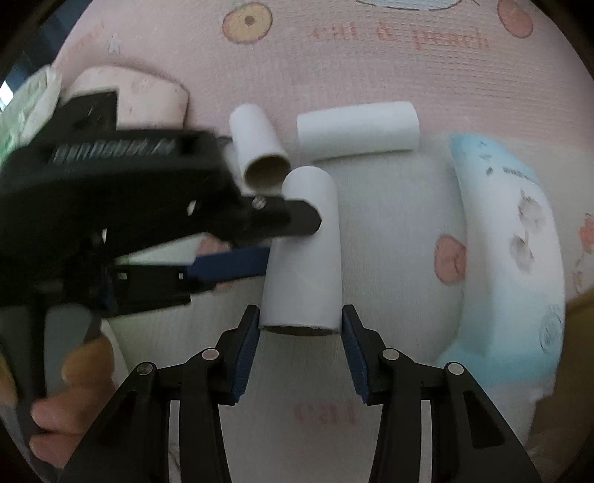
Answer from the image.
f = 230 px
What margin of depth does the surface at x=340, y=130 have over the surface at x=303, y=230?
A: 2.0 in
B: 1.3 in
A: 2.0 in
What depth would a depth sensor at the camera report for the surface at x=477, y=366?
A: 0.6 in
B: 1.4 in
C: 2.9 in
C: 2.9 in
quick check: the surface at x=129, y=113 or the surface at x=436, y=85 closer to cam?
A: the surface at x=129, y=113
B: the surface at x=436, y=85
B: the surface at x=436, y=85
